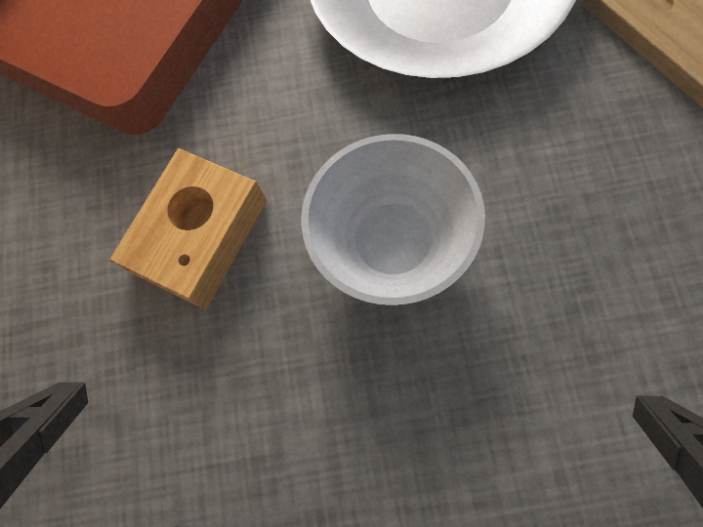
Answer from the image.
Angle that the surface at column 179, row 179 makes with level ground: 0°
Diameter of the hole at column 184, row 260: 0.006 meters
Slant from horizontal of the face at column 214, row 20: 90°
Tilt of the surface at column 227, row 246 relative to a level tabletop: 90°
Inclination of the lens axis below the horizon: 72°
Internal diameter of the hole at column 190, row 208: 0.024 meters
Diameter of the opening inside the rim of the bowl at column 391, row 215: 0.077 meters
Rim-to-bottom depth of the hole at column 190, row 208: 0.022 meters
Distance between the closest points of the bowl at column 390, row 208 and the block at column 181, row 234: 0.034 meters
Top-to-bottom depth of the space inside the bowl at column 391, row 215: 0.032 meters
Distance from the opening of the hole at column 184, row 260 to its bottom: 0.006 meters
